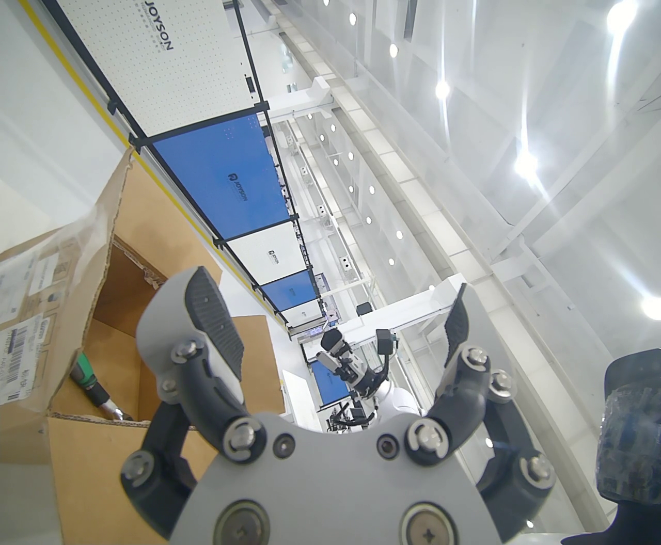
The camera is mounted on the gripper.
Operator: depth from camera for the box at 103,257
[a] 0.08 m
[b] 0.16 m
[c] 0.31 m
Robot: [b] 0.16 m
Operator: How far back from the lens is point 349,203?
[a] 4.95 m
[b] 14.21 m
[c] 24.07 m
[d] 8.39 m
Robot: [d] 8.39 m
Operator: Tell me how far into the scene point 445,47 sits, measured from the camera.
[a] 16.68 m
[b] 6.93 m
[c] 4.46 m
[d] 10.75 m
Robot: [c] 4.46 m
